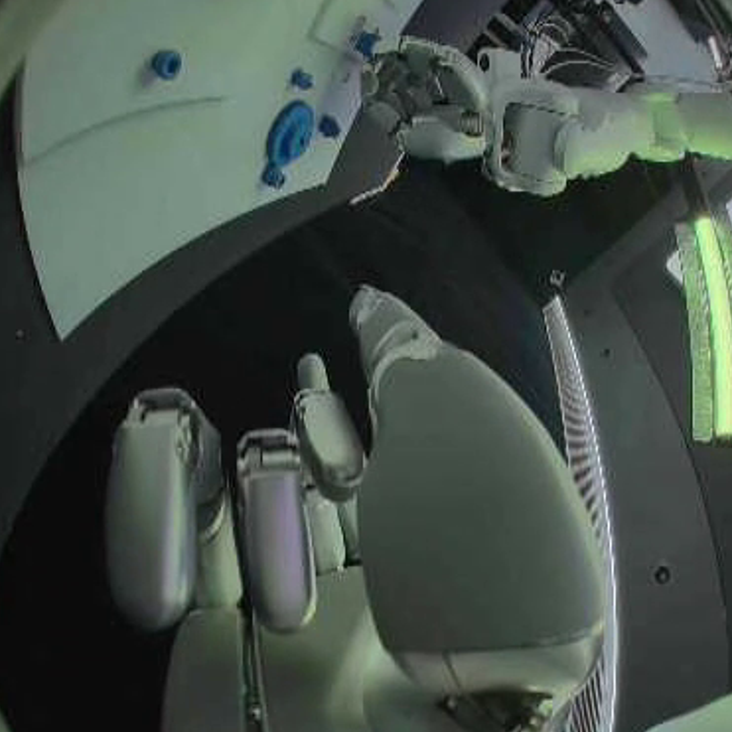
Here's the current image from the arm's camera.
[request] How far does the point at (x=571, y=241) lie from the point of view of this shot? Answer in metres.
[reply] It's about 2.346 m away.
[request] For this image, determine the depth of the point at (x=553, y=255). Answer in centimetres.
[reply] Close to 242.2 cm.
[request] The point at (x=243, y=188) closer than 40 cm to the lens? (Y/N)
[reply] Y
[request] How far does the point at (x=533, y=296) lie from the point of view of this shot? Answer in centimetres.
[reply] About 256.0 cm from the camera.
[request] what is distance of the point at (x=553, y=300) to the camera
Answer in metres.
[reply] The point at (x=553, y=300) sits about 2.515 m away.
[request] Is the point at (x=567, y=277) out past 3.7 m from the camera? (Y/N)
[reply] N
